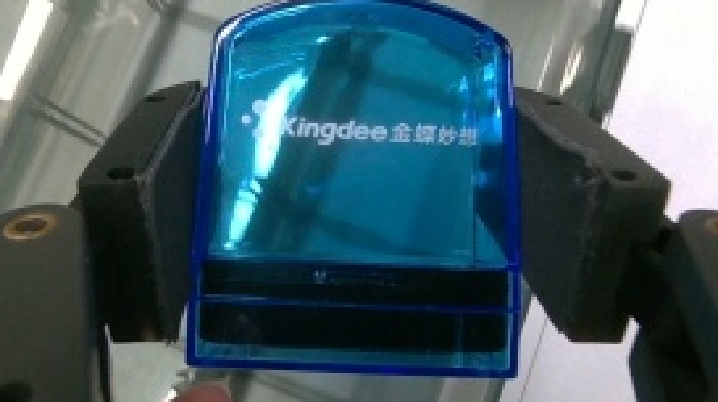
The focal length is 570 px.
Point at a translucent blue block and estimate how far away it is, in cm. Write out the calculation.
Location: (353, 261)
Edges: (200, 177), (515, 187)
Apparent size = √((515 − 200)² + (187 − 177)²) = 315 px
Actual size ≈ 4.8 cm
Distance from the camera = focal length × actual size / apparent size = 570 × 4.8 / 315 = 8.7 cm
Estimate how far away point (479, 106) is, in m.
0.089
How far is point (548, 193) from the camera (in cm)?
8.9
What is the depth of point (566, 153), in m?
0.083
